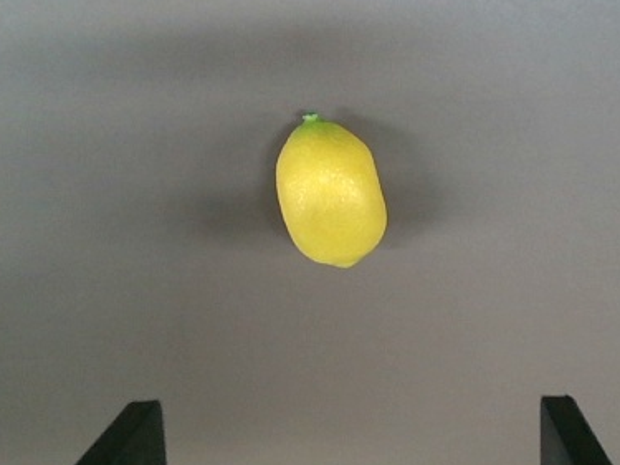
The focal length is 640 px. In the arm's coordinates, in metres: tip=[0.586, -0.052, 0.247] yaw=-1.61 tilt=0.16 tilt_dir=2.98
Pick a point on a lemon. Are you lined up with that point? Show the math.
Lemon: pixel (328, 182)
Where the gripper would land: (380, 173)
Error right in the image ~ -0.028 m
Error up in the image ~ 0.001 m
Image right, in the arm's axes = (cos(yaw), sin(yaw)) = (cos(-1.61), sin(-1.61)) = (-0.039, -0.999)
Image up, in the arm's axes = (-sin(yaw), cos(yaw)) = (0.999, -0.039)
Move = error right * image right + error up * image up = -0.028 * (-0.039, -0.999) + 0.001 * (0.999, -0.039) = (0.002, 0.028) m
Goal = tip + move = (0.586, -0.052) + (0.002, 0.028) = (0.588, -0.024) m
Length of the move = sqrt(0.002**2 + 0.028**2) = 0.028 m
Lined up (within 0.02 m)? 0.028 >= 0.02, so no
